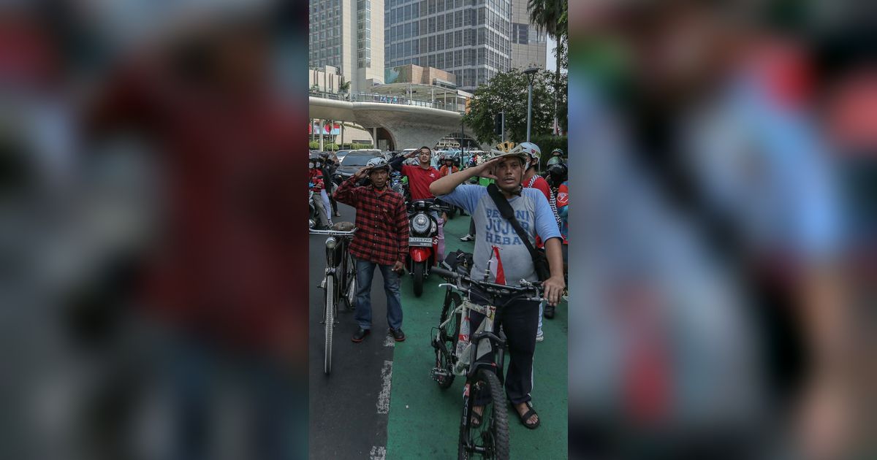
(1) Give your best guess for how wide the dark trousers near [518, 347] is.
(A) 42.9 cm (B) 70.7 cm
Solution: (A) 42.9 cm
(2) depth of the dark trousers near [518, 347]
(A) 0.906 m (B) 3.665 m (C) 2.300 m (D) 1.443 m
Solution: (B) 3.665 m
